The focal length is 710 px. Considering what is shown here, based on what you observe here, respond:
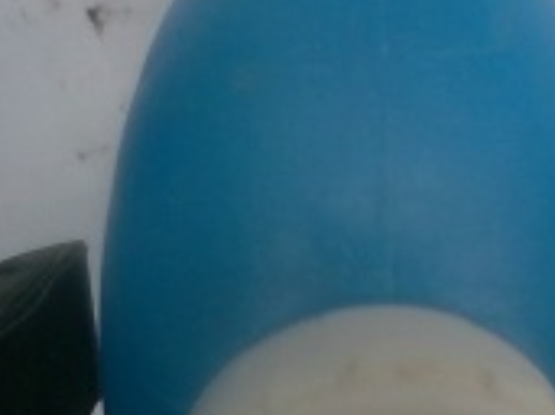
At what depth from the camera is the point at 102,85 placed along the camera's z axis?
22.2cm

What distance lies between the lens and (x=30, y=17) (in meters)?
0.218

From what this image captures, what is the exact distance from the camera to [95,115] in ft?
0.736

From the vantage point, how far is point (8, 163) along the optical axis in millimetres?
229

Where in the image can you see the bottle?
[371, 115]
